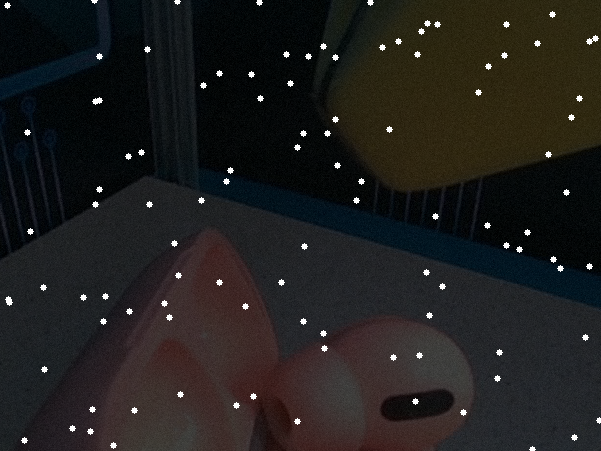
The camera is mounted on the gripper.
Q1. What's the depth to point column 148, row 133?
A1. 88.5 cm.

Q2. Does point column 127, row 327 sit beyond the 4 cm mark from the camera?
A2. Yes.

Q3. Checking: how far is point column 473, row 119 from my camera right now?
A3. 7.9 cm.

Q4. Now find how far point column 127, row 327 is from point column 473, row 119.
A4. 4.1 cm.

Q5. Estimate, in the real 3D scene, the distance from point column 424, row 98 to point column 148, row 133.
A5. 83.1 cm.

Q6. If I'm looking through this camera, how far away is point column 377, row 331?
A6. 8.1 cm.

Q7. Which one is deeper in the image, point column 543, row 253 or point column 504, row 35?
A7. Point column 543, row 253.

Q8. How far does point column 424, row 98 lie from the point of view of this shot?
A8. 8.0 cm.

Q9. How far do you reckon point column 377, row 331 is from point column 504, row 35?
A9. 3.2 cm.

